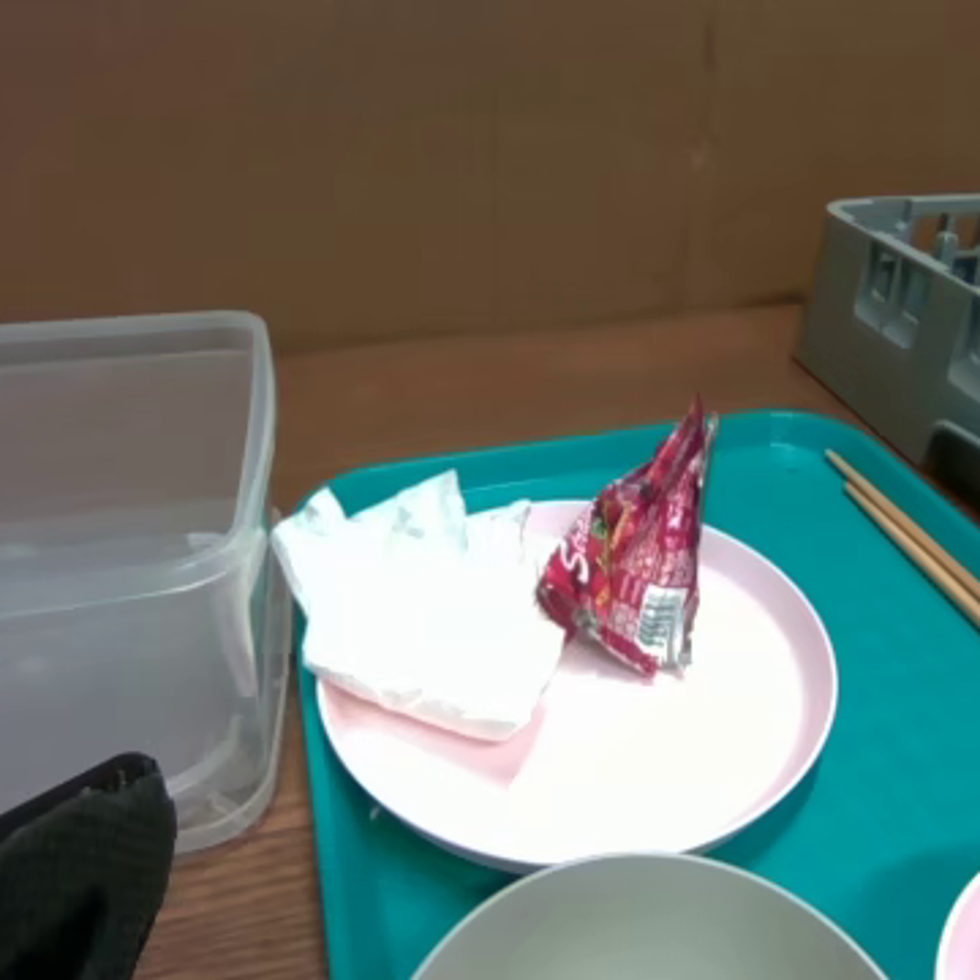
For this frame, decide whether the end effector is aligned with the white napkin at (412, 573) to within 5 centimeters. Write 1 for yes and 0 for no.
0
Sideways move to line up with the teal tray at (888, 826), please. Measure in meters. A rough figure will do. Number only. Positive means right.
0.09
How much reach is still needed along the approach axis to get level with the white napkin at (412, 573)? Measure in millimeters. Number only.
201
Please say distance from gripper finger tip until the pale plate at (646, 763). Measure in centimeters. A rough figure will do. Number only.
22
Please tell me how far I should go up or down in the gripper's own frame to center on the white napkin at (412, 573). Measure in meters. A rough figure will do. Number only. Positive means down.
0.09
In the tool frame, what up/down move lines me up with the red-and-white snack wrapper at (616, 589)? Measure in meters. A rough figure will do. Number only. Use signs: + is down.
0.11
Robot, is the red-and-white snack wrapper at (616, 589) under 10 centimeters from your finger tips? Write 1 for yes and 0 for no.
0
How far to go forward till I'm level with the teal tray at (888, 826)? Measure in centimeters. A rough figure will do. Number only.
14
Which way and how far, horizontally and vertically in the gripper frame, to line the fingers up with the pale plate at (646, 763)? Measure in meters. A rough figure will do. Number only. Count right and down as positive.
[0.02, 0.14]
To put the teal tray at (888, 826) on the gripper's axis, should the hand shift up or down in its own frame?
down
